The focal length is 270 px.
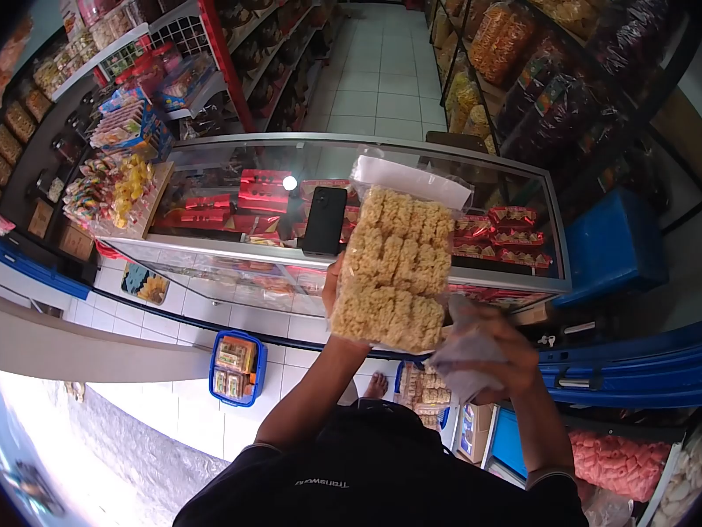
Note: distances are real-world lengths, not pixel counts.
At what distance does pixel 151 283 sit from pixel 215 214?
68.97 inches

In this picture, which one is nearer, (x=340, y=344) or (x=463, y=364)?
(x=463, y=364)

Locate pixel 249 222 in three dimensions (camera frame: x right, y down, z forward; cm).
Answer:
(-24.7, -10.0, 61.8)

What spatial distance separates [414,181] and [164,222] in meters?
0.702

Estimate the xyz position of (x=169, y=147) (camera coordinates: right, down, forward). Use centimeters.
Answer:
(-60.5, -38.2, 68.2)

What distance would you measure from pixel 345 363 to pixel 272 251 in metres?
0.317

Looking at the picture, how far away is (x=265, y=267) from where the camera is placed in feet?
2.576

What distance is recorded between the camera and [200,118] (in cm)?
86.5

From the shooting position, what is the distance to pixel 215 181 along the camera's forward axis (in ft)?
3.992

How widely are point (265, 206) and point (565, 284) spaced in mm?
786

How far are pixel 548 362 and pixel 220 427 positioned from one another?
191.6cm

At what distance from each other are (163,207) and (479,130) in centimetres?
175.2

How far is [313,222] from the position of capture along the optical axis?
0.574 m

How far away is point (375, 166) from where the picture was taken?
0.378 m

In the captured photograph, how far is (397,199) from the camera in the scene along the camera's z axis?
362 millimetres

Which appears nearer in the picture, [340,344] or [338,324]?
[338,324]

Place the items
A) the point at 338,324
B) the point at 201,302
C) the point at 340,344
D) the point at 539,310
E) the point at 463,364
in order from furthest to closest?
the point at 201,302, the point at 539,310, the point at 340,344, the point at 338,324, the point at 463,364

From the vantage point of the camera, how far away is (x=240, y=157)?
44.93 inches

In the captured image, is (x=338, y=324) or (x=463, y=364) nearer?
(x=463, y=364)

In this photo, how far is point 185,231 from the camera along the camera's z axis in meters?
0.629

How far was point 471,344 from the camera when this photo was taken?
24.5 centimetres

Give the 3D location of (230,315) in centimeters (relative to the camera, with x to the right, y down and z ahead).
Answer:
(-80.1, 34.7, 165.0)

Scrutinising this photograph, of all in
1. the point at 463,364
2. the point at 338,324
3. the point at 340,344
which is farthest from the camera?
the point at 340,344
